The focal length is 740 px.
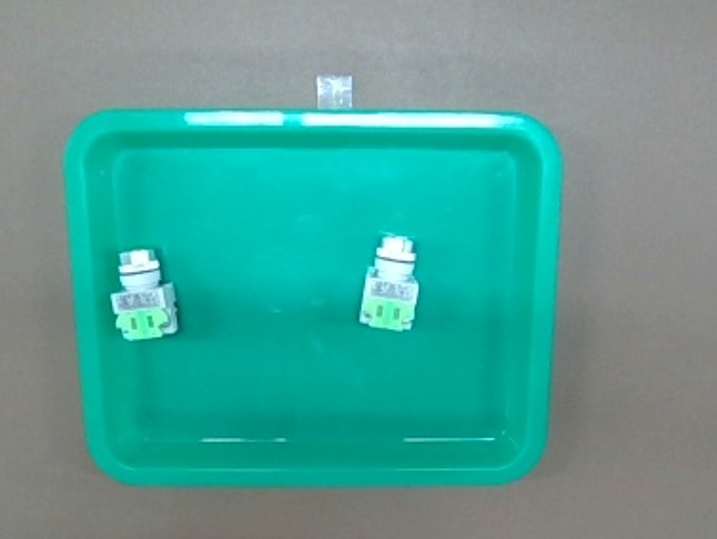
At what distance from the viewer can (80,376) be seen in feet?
1.690

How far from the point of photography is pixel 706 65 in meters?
0.521

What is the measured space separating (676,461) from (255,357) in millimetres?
336

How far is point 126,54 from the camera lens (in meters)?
0.517

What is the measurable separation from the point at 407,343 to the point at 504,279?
0.279 feet

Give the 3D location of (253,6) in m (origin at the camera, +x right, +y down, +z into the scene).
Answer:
(-0.070, -0.176, 0.514)

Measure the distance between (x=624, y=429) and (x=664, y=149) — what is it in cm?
21.0

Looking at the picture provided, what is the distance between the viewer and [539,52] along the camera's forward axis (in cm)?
51.9

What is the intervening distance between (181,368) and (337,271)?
13.7 cm

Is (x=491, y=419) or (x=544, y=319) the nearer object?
(x=544, y=319)

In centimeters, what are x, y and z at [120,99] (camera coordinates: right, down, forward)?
(-16.4, -11.6, 52.1)

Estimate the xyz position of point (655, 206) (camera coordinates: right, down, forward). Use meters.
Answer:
(0.215, -0.045, 0.534)

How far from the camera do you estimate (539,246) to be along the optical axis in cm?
50.6

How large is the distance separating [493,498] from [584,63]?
1.073 ft

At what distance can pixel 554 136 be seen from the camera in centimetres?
49.9

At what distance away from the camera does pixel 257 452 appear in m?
0.541

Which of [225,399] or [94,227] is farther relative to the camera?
[225,399]

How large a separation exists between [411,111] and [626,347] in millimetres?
238

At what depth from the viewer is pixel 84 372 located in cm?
51.5

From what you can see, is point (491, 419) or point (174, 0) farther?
point (491, 419)

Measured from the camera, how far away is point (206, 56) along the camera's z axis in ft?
1.699
